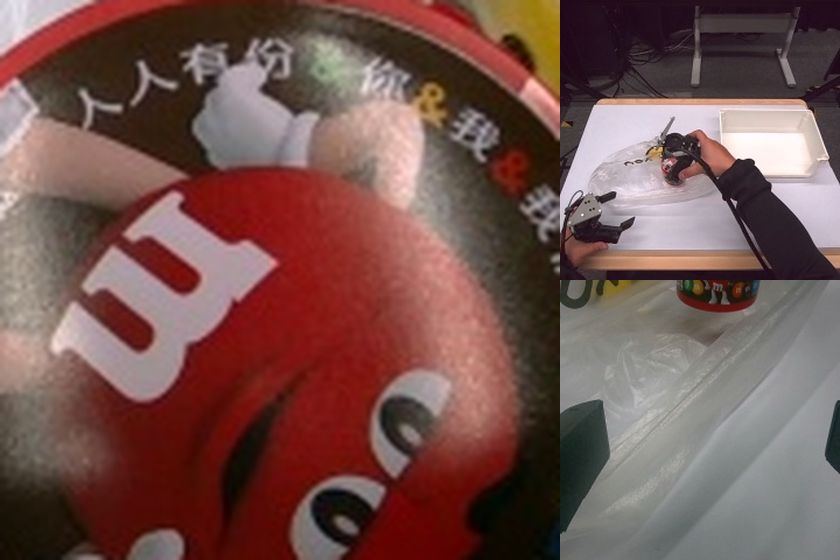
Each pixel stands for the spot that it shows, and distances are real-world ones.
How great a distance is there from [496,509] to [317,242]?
0.085ft

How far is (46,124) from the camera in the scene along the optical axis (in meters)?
0.073

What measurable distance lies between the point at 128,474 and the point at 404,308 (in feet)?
0.085

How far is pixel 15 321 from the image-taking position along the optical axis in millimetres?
74

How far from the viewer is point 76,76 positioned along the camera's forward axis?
73 mm

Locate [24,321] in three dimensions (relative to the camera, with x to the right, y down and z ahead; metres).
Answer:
(-0.020, 0.003, 0.074)

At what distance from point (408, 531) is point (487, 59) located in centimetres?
3.8

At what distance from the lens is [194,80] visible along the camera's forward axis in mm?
75

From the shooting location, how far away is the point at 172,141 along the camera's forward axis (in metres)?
0.076

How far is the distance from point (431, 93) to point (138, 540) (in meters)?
0.043

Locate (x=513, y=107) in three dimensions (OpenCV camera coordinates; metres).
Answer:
(0.018, -0.014, 0.079)

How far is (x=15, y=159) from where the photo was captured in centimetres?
7.3

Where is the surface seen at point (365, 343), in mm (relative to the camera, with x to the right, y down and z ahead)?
(7, 5, 79)

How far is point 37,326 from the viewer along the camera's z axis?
2.93 inches

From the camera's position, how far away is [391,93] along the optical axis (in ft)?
0.255

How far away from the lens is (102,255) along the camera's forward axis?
0.075 metres
